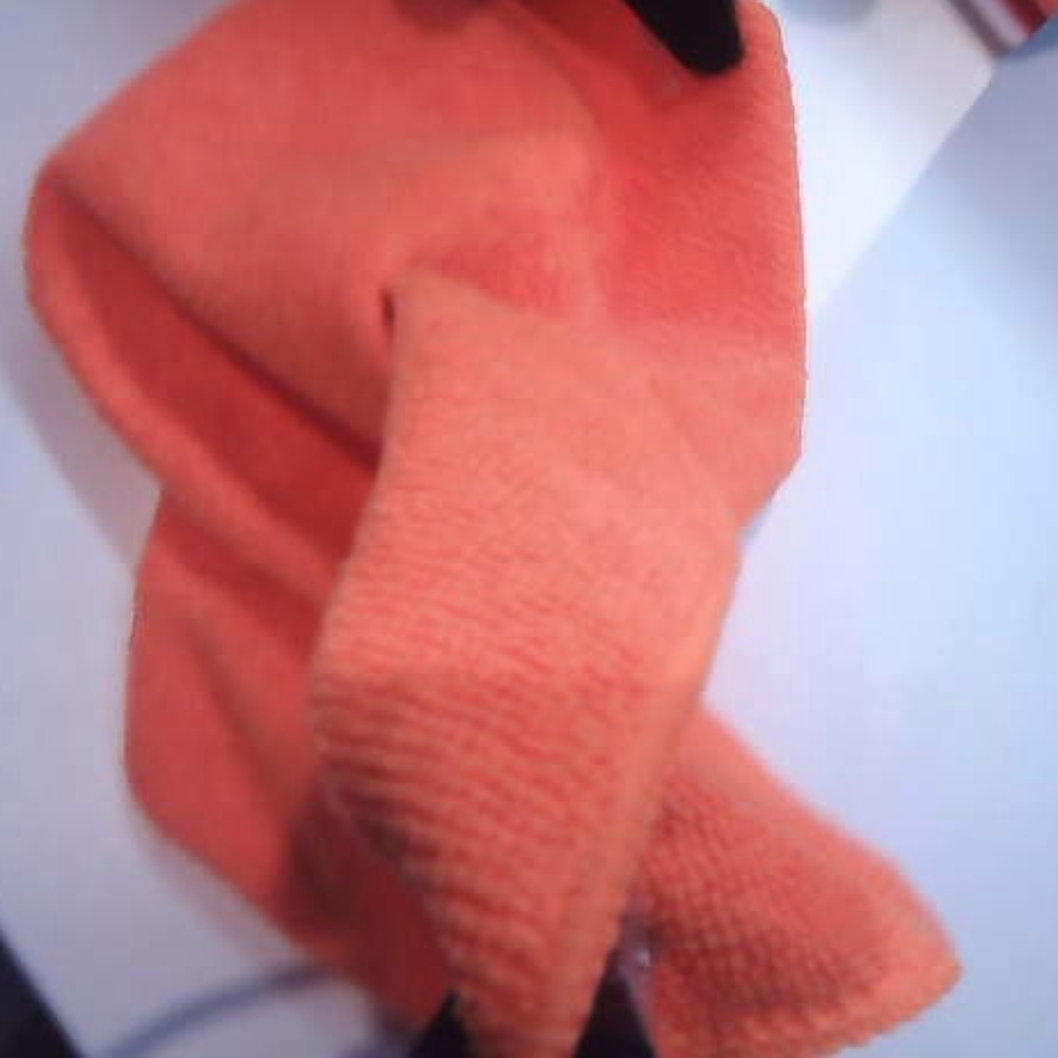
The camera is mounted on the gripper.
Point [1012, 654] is 0.0 in above the table.
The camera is 8.9 in above the table.
